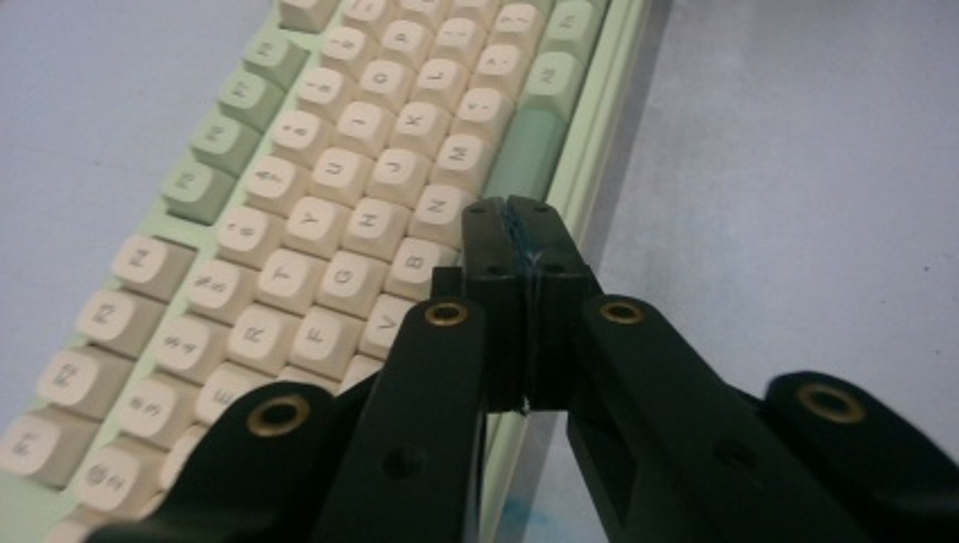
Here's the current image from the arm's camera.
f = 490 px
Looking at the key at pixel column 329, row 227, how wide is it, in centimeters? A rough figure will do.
About 2 cm
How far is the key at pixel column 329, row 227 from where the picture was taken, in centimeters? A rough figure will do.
About 15 cm
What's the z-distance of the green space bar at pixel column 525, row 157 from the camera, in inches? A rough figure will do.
About 6 in
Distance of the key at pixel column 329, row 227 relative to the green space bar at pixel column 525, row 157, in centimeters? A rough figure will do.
About 6 cm
